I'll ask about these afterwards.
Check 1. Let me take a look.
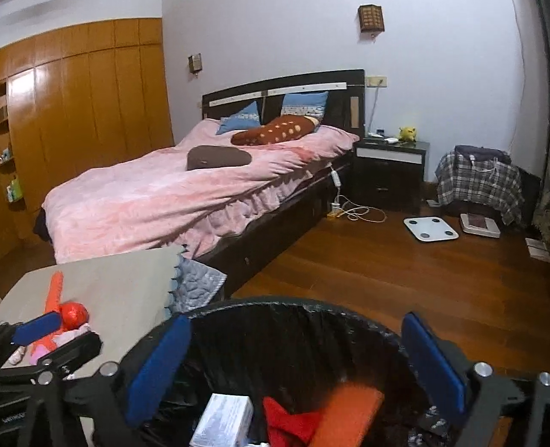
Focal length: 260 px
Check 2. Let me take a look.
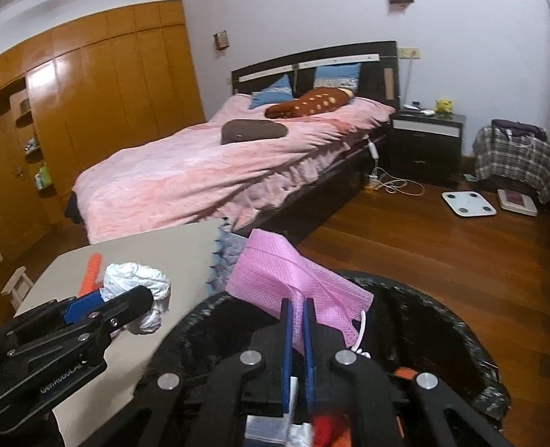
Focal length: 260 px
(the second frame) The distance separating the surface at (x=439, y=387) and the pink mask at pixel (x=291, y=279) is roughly 81 millimeters.
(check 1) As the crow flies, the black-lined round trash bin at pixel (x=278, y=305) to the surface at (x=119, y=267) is 366 millimeters.
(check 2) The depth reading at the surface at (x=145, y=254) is 479 millimeters.
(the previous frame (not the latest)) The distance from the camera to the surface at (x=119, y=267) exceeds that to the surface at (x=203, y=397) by 189 millimeters.
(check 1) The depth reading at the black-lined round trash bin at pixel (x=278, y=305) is 329 millimeters.
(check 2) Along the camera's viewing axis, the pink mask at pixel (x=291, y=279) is 121 millimeters out.
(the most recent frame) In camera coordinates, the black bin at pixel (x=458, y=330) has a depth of 200 millimeters.
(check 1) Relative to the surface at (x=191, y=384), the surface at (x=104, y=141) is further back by 2391 millimeters.
